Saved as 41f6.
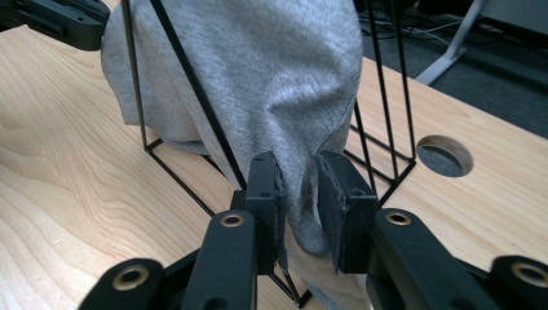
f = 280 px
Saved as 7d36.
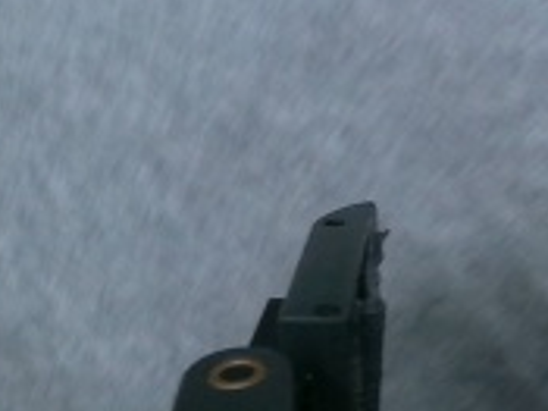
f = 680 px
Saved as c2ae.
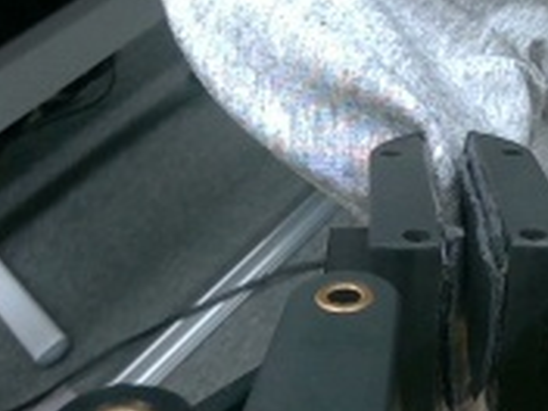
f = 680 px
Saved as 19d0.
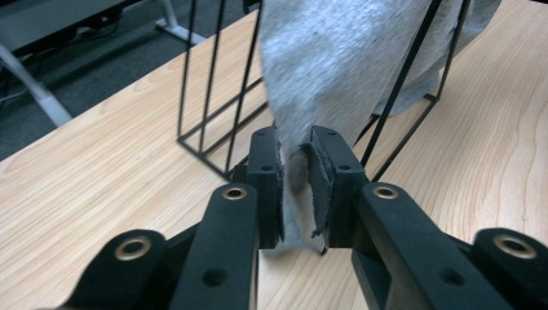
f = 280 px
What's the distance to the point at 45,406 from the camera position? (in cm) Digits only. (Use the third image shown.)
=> 134.4
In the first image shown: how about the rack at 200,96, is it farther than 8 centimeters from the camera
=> yes
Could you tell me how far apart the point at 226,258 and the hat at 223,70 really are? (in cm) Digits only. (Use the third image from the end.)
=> 4.5
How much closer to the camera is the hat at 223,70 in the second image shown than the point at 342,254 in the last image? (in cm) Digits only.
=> 4.5
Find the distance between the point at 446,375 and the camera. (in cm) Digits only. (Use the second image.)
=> 8.9
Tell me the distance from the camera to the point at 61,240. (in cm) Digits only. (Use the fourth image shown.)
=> 20.4
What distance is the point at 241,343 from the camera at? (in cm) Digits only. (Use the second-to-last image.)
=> 129.3
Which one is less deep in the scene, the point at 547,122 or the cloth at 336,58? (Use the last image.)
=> cloth at 336,58
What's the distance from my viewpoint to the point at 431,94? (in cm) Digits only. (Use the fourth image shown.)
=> 27.8
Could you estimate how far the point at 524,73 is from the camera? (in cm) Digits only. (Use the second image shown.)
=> 13.2
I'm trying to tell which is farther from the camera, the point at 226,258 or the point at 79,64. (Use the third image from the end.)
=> point at 79,64
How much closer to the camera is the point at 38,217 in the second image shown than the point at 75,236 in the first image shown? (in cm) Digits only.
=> 7.9
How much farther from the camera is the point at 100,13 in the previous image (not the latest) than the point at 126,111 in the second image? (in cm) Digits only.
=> 150.8
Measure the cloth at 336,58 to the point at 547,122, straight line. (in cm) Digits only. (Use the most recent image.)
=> 25.4
